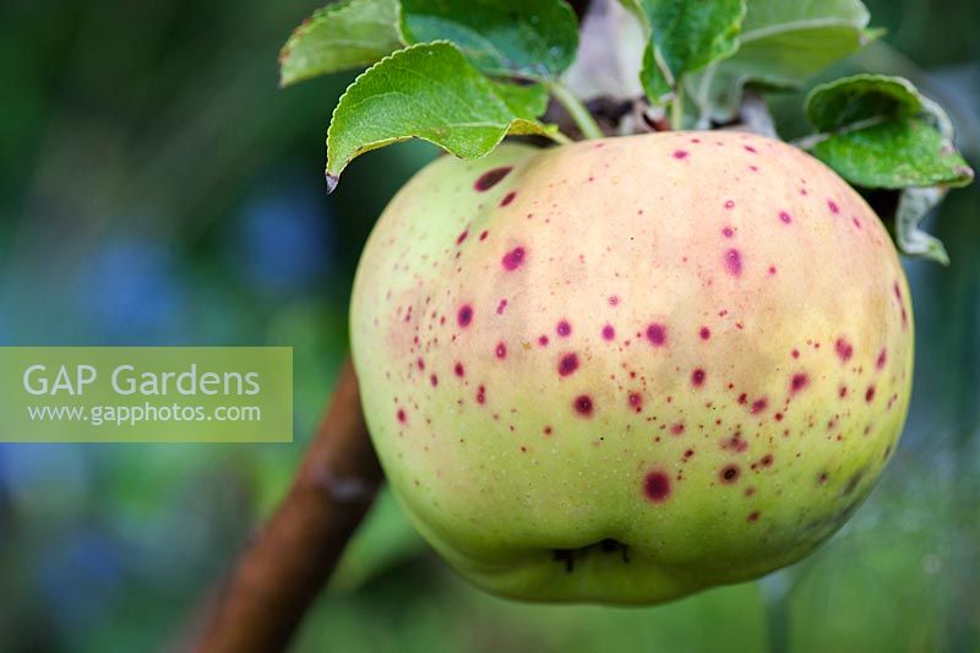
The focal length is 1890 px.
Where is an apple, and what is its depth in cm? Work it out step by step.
Location: (630, 362)
Endpoints: (360, 376), (909, 347)
Size in pixels = √((909 - 360)² + (376 - 347)²) = 550 px
True size ≈ 7.9 cm
Distance = focal length · true size / size in pixels = 1890 · 7.9 / 550 = 27.1 cm
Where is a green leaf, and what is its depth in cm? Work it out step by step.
Location: (430, 108)
Endpoints: (332, 118), (545, 96)
Size in pixels = √((545 - 332)² + (118 - 96)²) = 214 px
True size ≈ 3.1 cm
Distance = focal length · true size / size in pixels = 1890 · 3.1 / 214 = 27.4 cm
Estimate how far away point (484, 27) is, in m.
0.300
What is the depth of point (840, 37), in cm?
31.1
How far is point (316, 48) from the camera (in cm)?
31.0
